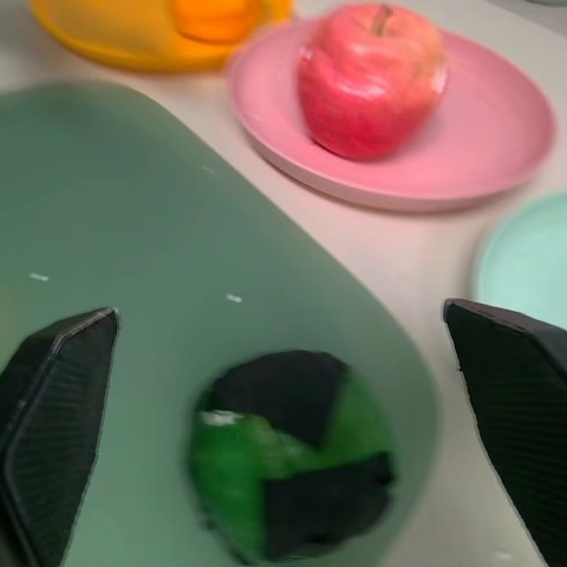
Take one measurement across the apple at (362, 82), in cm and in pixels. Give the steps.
Real size ≈ 7.9 cm
Endpoints: (298, 82), (445, 82)
Size in pixels = 445 - 298 = 147 px
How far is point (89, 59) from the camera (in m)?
0.319
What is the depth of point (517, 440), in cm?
7.4
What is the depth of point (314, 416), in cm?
13.0
